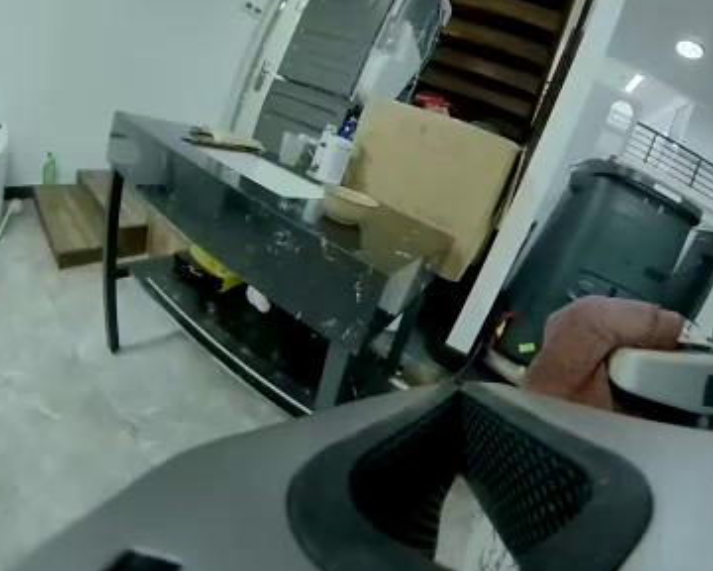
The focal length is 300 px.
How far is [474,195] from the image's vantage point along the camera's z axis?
811 mm

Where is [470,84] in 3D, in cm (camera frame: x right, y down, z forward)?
(90.0, -175.7, 211.2)

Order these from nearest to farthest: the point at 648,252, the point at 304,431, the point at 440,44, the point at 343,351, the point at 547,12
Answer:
the point at 304,431 < the point at 343,351 < the point at 648,252 < the point at 547,12 < the point at 440,44

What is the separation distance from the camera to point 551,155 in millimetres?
803

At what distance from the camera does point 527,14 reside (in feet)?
4.16

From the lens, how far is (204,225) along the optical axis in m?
0.60

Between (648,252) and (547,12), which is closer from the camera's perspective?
(648,252)

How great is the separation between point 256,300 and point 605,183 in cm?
136.5

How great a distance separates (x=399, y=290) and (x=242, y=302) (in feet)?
2.49

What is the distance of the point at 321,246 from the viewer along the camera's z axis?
0.47 meters

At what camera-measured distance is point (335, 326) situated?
494 millimetres

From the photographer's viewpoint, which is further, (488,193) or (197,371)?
(197,371)

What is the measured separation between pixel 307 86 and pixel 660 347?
1.54m

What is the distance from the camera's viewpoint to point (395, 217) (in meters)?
0.82

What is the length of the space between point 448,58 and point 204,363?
8.599 ft

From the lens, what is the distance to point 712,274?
73.5 centimetres

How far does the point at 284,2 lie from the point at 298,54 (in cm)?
193.6

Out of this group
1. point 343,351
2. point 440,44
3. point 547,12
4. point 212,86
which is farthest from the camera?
point 212,86

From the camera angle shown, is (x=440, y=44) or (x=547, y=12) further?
(x=440, y=44)

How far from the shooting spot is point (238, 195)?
537mm

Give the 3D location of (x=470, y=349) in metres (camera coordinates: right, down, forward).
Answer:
(0.445, 0.272, 1.147)

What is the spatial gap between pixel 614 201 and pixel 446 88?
6.677 ft

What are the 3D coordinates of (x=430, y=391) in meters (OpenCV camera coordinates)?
(0.026, 0.040, 0.108)
